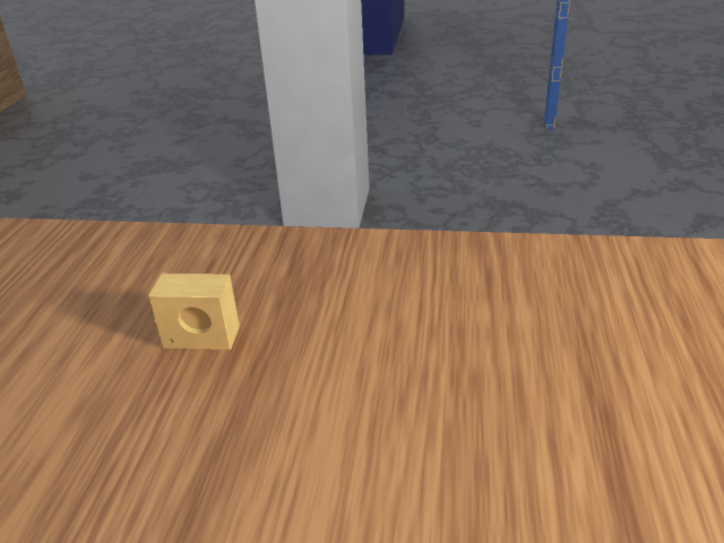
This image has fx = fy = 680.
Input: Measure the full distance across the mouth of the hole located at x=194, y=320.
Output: 2.9 cm
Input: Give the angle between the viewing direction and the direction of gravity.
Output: 56 deg
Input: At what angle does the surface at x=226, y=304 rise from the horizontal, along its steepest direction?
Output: 89 deg
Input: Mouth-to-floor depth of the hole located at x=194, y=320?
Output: 0.6 cm
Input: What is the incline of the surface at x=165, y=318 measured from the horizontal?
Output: 90 deg
